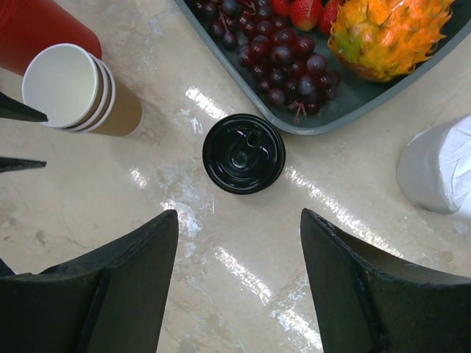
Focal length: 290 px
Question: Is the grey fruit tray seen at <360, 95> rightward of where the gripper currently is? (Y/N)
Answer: Y.

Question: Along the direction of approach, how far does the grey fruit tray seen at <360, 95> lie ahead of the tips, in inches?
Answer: 8.6 inches.

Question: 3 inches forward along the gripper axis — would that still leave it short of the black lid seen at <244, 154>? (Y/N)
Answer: Y.

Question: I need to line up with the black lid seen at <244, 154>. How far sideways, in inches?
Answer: Right: 0.2 inches.

